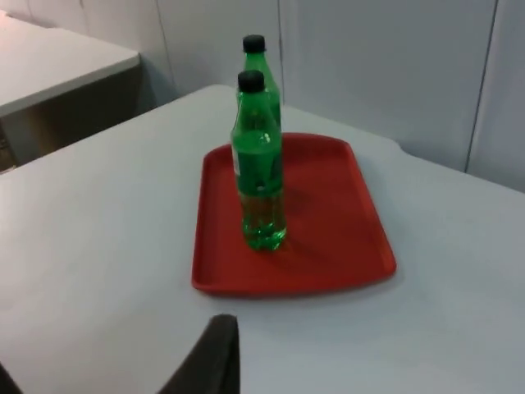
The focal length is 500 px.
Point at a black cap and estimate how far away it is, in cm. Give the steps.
Pixel: (254, 44)
Opposite edges: (243, 43), (265, 43)
Size in the image = 265 − 243 = 22 px
Actual size ≈ 2.8 cm
Depth = focal length × actual size / size in the image = 500 × 2.8 / 22 = 63.6 cm
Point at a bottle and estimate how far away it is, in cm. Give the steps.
Pixel: (256, 133)
Opposite edges: (234, 161), (281, 159)
Size in the image = √((281 − 234)² + (161 − 159)²) = 47 px
Actual size ≈ 5.7 cm
Depth = focal length × actual size / size in the image = 500 × 5.7 / 47 = 60.6 cm
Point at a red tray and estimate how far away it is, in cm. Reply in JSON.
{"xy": [334, 248], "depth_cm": 66.7}
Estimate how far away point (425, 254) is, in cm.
64.8
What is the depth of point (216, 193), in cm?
79.6
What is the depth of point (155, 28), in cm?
126.0
